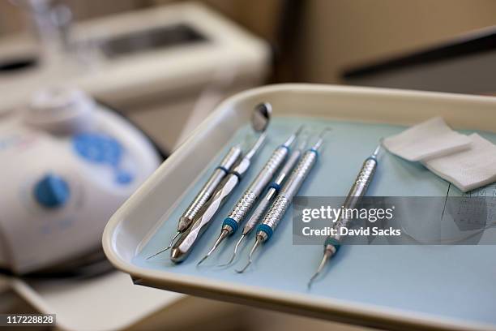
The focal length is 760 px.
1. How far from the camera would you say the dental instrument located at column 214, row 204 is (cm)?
53.0 centimeters
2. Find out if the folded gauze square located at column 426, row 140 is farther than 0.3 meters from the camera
yes
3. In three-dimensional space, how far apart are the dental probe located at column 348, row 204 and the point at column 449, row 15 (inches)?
22.7 inches
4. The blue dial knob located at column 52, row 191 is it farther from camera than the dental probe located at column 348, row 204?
yes
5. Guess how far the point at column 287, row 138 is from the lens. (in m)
0.606 meters
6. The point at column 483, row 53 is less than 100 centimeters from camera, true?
yes
